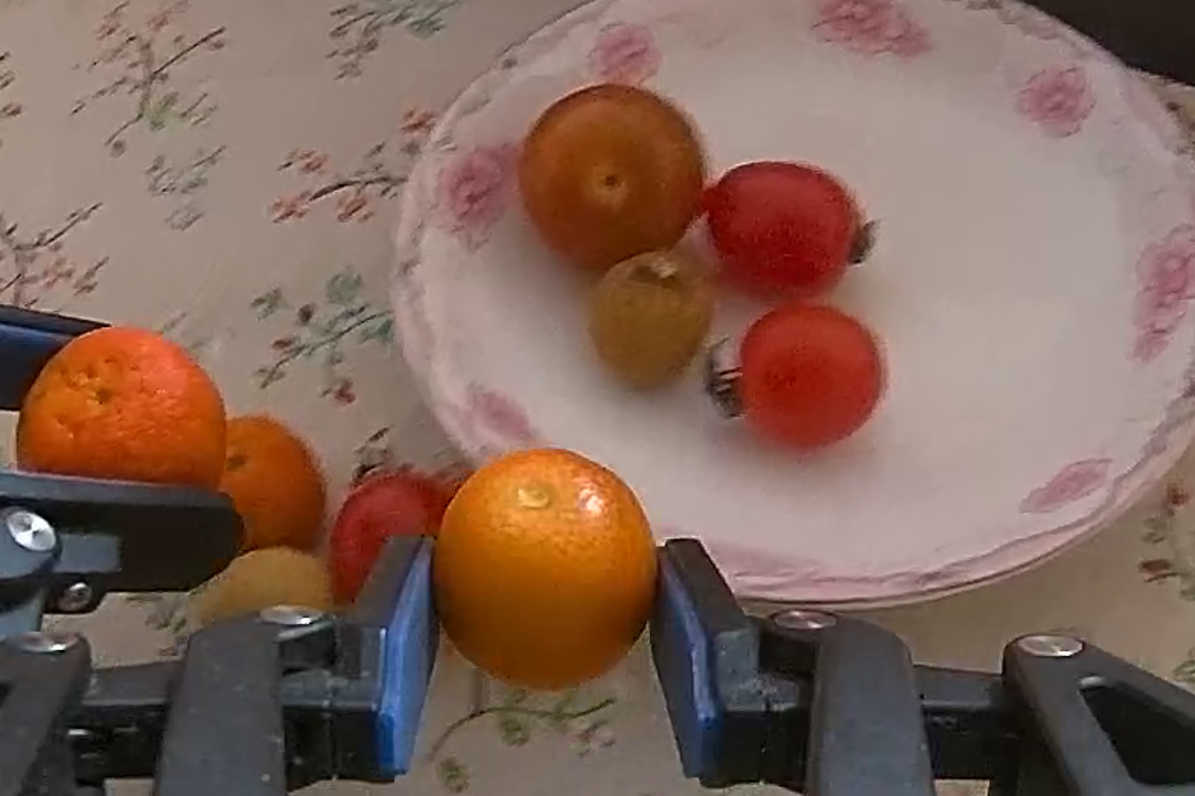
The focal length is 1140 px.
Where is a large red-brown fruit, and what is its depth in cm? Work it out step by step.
Pixel: (608, 160)
Opposite edges: (523, 201), (700, 144)
Size in pixels = sqrt((700 - 523)**2 + (201 - 144)**2) = 186 px
True size ~ 4.0 cm
Depth = focal length * true size / size in pixels = 1140 * 4.0 / 186 = 24.5 cm
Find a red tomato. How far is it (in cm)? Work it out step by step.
Pixel: (786, 229)
Opposite edges: (713, 244), (858, 213)
Size in pixels = sqrt((858 - 713)**2 + (244 - 213)**2) = 148 px
True size ~ 3.2 cm
Depth = focal length * true size / size in pixels = 1140 * 3.2 / 148 = 24.6 cm
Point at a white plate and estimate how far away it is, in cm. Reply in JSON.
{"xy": [1040, 283], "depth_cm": 23.8}
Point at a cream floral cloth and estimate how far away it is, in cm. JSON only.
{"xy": [168, 105], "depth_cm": 33.7}
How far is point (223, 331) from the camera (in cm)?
27.6
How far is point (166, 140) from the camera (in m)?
0.327
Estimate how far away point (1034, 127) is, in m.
0.259
